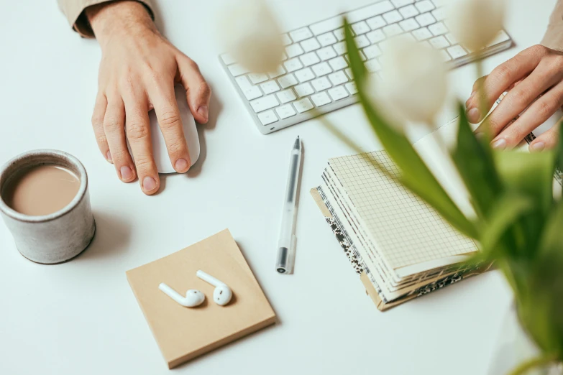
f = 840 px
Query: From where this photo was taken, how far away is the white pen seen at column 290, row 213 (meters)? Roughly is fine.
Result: Roughly 0.80 m from the viewpoint.
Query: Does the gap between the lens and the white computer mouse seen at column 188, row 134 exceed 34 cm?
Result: Yes
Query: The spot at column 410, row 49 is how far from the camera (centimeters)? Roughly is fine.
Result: I'd estimate 49 cm.
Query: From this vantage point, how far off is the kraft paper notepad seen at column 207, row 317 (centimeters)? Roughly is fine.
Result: Roughly 73 cm.
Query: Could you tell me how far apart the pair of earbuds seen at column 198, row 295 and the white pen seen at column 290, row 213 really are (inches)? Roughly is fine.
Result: That's roughly 5 in.
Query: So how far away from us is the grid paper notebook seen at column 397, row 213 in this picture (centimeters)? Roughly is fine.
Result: Maybe 76 cm.
